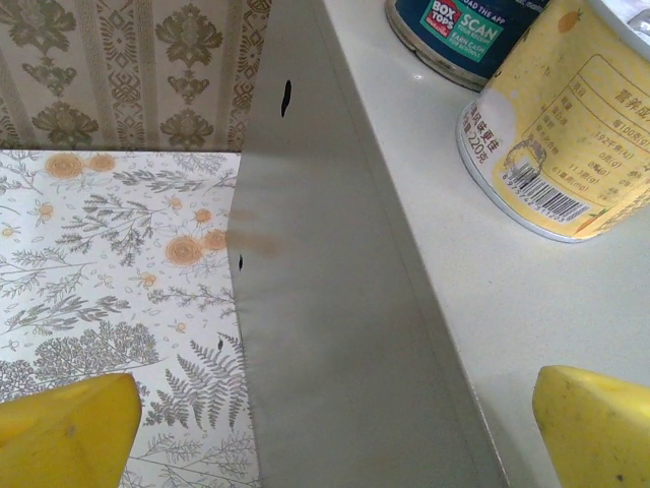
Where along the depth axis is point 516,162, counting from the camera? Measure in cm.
13.4 centimetres

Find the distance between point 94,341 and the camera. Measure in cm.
39.4 centimetres

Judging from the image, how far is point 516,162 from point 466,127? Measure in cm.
2.7 centimetres

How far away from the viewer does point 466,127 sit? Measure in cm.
15.2 centimetres

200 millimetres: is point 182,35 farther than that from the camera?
yes

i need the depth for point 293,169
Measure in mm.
230 millimetres

